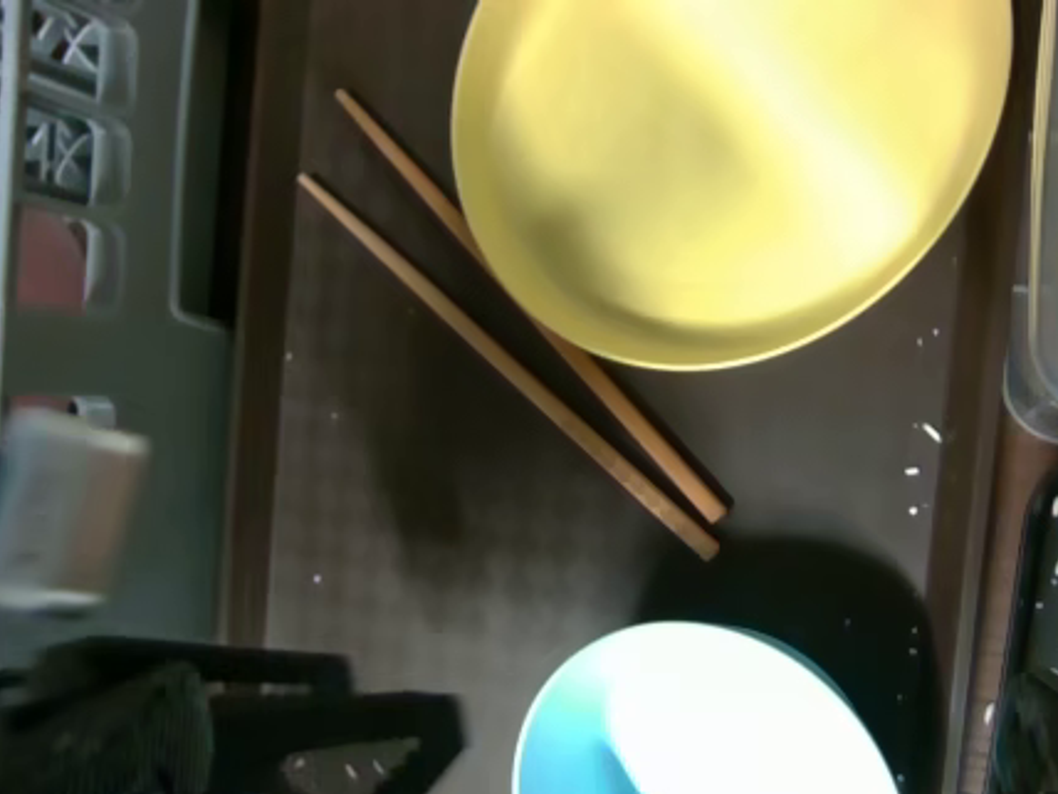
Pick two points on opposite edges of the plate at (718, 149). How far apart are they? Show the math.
Physical size ≈ 17.5 cm
Edge pixels: (458, 184), (970, 184)
Apparent size = 970 − 458 = 512 px
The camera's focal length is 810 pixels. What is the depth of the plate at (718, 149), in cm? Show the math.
Depth = focal length × physical size / apparent size = 810 × 17.5 / 512 = 27.7 cm
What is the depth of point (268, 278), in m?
0.36
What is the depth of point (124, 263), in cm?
32.2
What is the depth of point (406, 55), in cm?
32.9
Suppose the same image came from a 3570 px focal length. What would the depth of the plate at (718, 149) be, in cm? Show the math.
Depth = focal length × physical size / apparent size = 3570 × 17.5 / 512 = 122.0 cm
